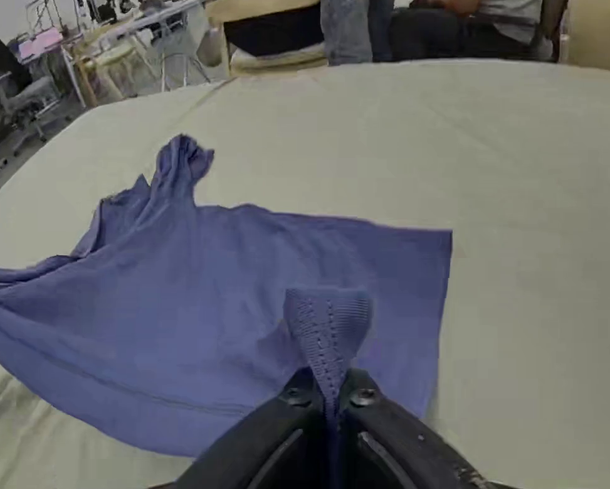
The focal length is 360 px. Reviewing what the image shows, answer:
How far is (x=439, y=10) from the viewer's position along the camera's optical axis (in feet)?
3.547

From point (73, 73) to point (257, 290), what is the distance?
3.783 meters

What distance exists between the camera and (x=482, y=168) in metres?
0.466

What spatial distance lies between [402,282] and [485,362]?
4.72 inches

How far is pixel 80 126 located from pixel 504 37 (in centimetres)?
153.9

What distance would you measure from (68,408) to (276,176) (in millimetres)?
423

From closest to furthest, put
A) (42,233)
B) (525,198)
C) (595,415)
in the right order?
(595,415) → (525,198) → (42,233)

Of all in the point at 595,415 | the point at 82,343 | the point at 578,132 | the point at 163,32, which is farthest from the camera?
the point at 163,32

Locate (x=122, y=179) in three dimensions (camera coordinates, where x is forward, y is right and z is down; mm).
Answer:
(647, -366, -122)

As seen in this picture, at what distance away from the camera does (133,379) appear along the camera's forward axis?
293mm

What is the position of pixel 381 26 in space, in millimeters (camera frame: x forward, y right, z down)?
(1103, 265, -787)

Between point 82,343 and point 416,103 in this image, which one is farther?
point 416,103

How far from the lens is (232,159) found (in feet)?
2.009

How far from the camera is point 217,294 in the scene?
1.276 ft

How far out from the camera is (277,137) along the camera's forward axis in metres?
0.638

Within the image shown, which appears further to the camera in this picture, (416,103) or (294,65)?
(294,65)

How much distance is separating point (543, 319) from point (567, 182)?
0.248m

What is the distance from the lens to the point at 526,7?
37.25 inches

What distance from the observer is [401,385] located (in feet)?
0.934

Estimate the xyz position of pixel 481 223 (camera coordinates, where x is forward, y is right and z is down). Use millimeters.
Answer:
(395, 214, -24)

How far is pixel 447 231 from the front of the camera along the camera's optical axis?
15.59 inches

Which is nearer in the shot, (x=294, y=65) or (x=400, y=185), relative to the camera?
(x=400, y=185)

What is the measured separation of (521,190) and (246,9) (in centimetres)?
110.2
